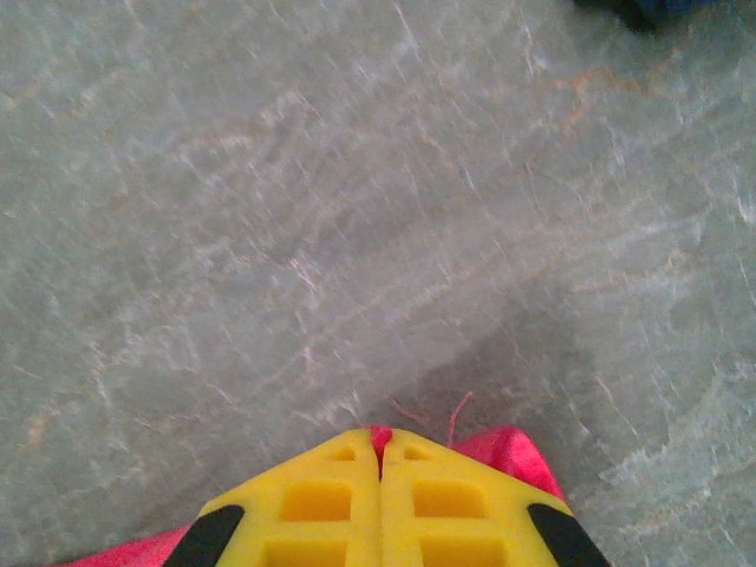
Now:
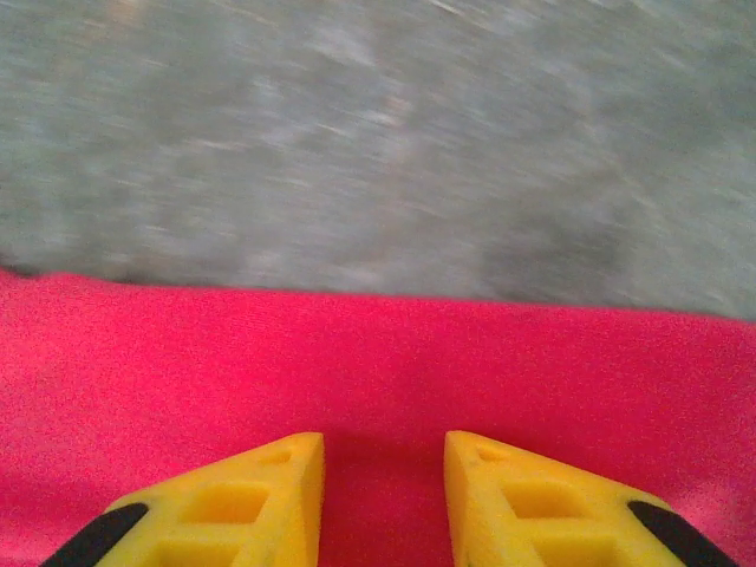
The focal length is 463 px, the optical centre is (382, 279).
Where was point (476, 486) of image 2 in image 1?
on the gripper
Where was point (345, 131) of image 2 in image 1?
[125, 478]
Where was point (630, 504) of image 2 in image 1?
on the gripper
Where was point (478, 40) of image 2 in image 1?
[157, 436]
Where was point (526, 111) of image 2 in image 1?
[178, 461]
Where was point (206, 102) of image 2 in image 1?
[72, 473]
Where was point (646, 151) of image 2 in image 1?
[214, 469]
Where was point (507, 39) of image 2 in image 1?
[166, 435]
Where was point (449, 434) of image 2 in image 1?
on the gripper
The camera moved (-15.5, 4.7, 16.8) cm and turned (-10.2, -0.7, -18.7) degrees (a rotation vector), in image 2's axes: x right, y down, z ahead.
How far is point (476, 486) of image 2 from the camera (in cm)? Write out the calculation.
In image 1: it moves with the camera, so can't triangulate
Depth ≈ 6.9 cm
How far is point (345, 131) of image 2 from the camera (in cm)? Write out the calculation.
In image 1: (125, 478)
Lens distortion: small
Without the rotation = (125, 478) rotated by (10.2, 0.7, 18.7) degrees = (108, 301)
Disparity in x = 108 - 345 = -237 px
Pixels from centre = 108 - 382 = -274 px
Depth = (focal length × move right - pixels from centre × move ahead) / disparity = (463 × (-15.5) - (-274) × 16.8) / (-237) = (-7176.5 - (-4603.2)) / (-237) = -2573.3 / (-237) = 10.9 cm
